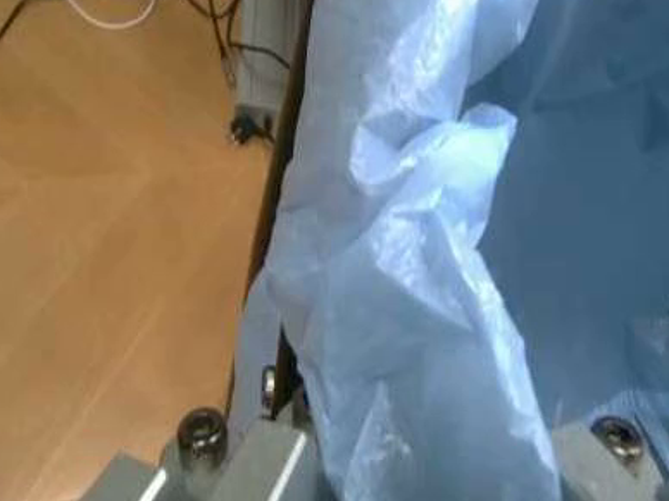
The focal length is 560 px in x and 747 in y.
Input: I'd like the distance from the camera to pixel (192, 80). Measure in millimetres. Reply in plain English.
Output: The depth of pixel (192, 80) is 1049mm.
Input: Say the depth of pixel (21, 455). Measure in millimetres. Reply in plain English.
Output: From where the picture was taken, pixel (21, 455) is about 752mm away.
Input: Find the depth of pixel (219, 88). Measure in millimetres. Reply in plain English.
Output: The z-distance from the camera to pixel (219, 88) is 1056mm.
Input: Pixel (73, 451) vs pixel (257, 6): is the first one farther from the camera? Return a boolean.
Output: false
